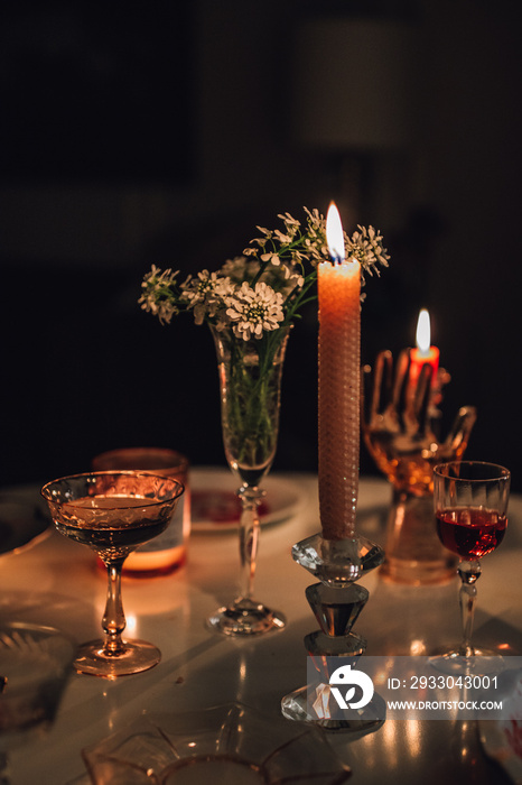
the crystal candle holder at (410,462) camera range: 93.9 cm
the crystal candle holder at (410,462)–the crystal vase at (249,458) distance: 14.3 cm
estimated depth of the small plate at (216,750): 68.8 cm
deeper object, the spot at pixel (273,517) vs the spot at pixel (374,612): The spot at pixel (273,517)
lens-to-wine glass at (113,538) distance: 76.9 cm
